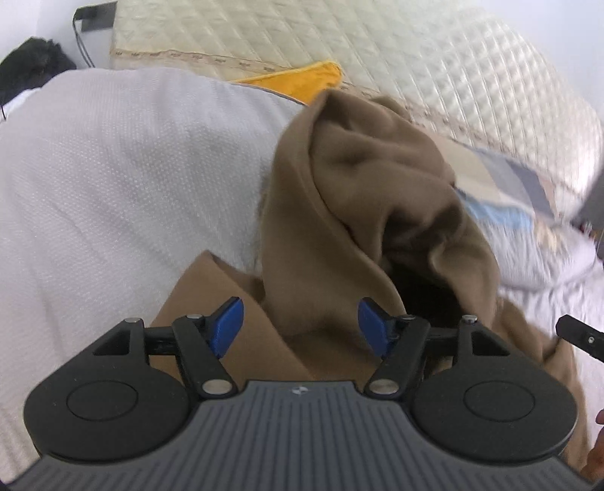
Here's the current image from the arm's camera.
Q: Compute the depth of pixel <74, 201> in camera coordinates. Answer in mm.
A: That's 252 mm.
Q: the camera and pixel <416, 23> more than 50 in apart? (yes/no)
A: No
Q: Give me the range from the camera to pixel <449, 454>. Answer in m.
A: It's 0.038 m away.
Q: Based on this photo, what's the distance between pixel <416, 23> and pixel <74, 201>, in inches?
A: Best guess: 31.1 in.
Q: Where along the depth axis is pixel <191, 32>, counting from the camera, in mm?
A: Depth: 490 mm.
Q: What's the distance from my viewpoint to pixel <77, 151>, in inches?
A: Estimated at 10.8 in.
